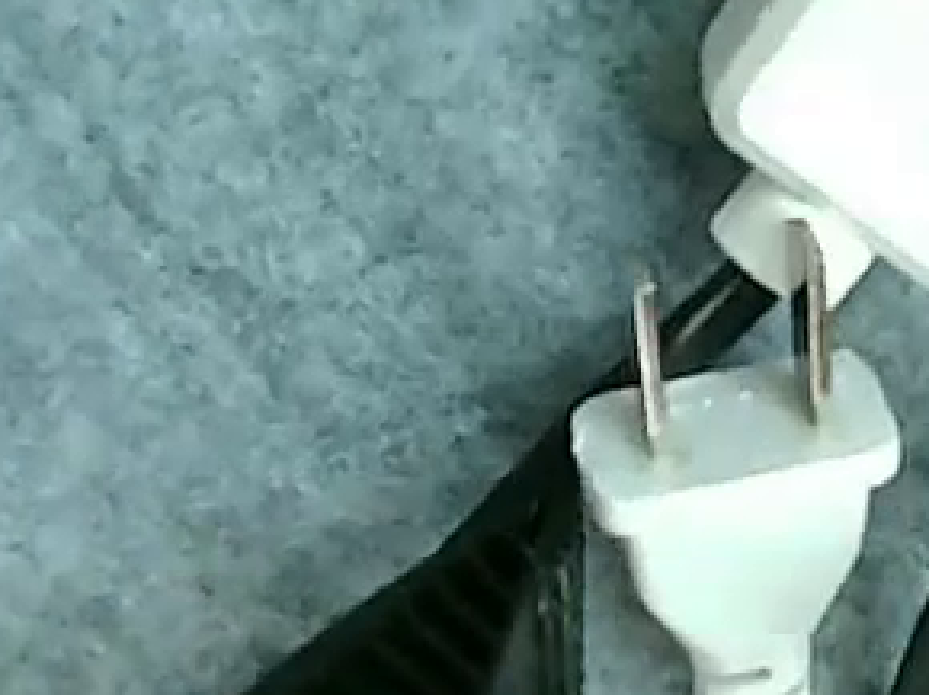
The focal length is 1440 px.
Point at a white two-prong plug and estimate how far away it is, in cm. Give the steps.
Position in the image: (735, 478)
Edge pixels: (630, 567), (899, 447)
Apparent span = √((899 − 630)² + (567 − 447)²) = 295 px
Physical span ≈ 2.2 cm
Depth = focal length × physical span ÷ apparent span = 1440 × 2.2 ÷ 295 = 10.7 cm
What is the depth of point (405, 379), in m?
0.12
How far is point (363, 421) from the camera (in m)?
0.12
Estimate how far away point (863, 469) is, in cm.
10.7
